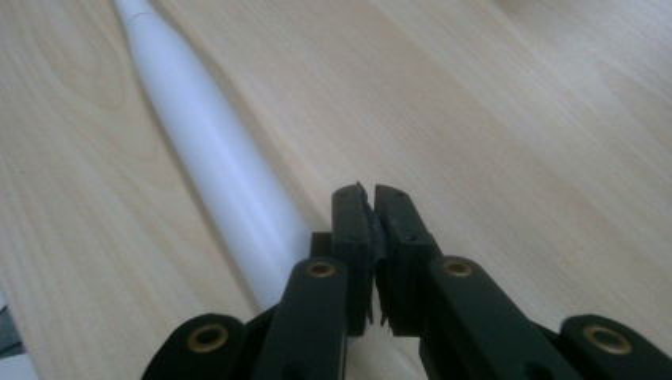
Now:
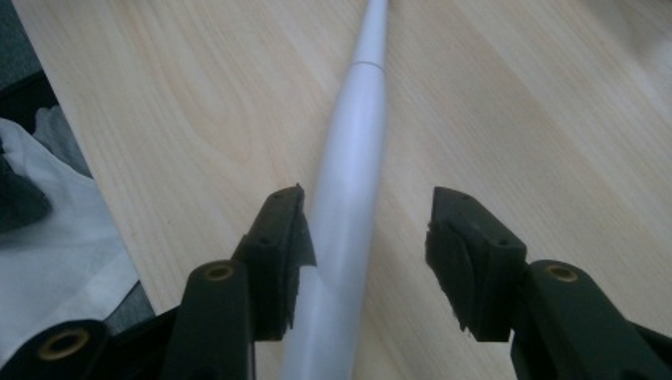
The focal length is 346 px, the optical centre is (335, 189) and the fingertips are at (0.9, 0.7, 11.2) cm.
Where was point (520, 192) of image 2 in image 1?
[405, 124]
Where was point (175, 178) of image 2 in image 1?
[34, 129]
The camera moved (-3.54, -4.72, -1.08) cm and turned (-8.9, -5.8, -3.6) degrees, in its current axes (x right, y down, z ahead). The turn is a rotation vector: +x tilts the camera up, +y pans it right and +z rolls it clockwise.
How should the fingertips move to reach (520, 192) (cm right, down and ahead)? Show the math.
In image 1: (405, 124)
Lens distortion: small
Without the rotation = (405, 124) rotated by (8.9, 5.8, 3.6) degrees = (452, 70)
Shift in y = 70 - 192 = -122 px
Pixels from centre = 70 - 189 = -119 px
Depth = (focal length * move down - pixels from centre * move ahead) / shift = (346 * (-4.72) - (-119) * (-1.08)) / (-122) = (-1633.12 - 128.52) / (-122) = -1761.64 / (-122) = 14.4 cm
Right of the camera = (x - centre x) * depth / focal length = (520 - 335) * 14.4 / 346 = 7.7 cm
Down from the camera = (y - centre y) * depth / focal length = (192 - 189) * 14.4 / 346 = 0.1 cm
From the fingertips = (right, down, depth) - fingertips = (7.7, 0.1, 14.4) - (0.9, 0.7, 11.2) = (6.8, -0.6, 3.2) cm
Would closing now pinch that exact spot? no
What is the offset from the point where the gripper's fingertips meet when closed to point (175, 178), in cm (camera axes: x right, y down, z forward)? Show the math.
In image 1: (34, 129)
Lens distortion: small
Without the rotation = (34, 129) rotated by (8.9, 5.8, 3.6) degrees = (86, 61)
Shift in y = 61 - 178 = -117 px
Pixels from centre = 61 - 189 = -128 px
Depth = (focal length * move down - pixels from centre * move ahead) / shift = (346 * (-4.72) - (-128) * (-1.08)) / (-117) = (-1633.12 - 138.24) / (-117) = -1771.36 / (-117) = 15.1 cm
Right of the camera = (x - centre x) * depth / focal length = (175 - 335) * 15.1 / 346 = -7.0 cm
Down from the camera = (y - centre y) * depth / focal length = (178 - 189) * 15.1 / 346 = -0.5 cm
From the fingertips = (right, down, depth) - fingertips = (-7.0, -0.5, 15.1) - (0.9, 0.7, 11.2) = (-7.9, -1.2, 3.9) cm
Would closing now pinch that exact spot? no
